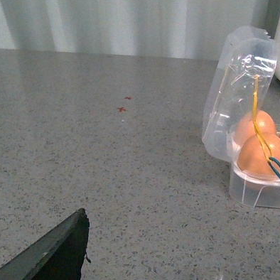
left or right for the box at pixel 265,195
Use a full sentence.
Relative to the end effector, the box at pixel 265,195 falls on the right.
Along the approach axis only, how far from the fingertips to the box at pixel 265,195 in cm? Use a full sentence.
Along the gripper's pointing direction, the box at pixel 265,195 lies ahead of the fingertips by 11.7 centimetres.
